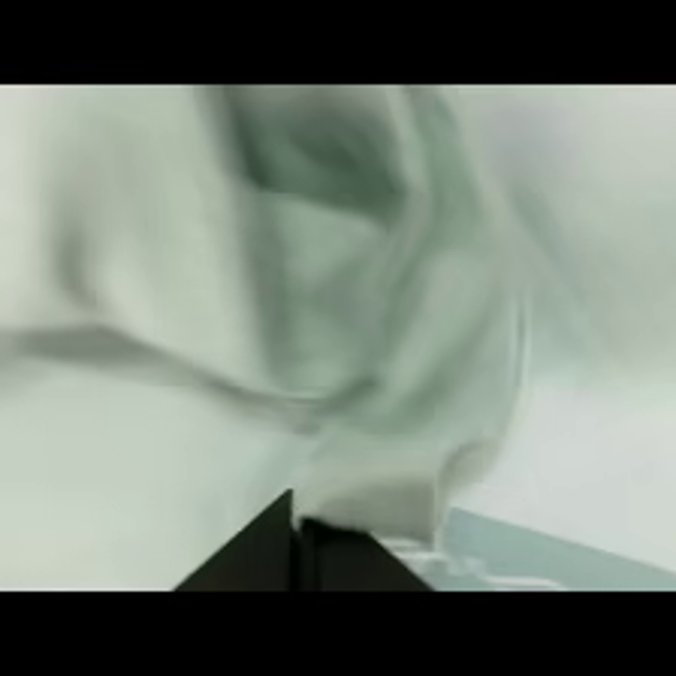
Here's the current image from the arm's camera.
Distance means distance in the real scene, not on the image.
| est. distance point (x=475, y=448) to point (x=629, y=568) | 0.045m |
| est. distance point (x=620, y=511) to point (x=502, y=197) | 0.077m |
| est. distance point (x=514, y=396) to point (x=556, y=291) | 0.028m |
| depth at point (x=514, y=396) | 0.161m |
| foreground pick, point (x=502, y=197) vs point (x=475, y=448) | point (x=502, y=197) |
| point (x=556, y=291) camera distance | 0.145m |
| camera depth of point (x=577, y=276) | 0.141m |
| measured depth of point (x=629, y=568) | 0.165m |
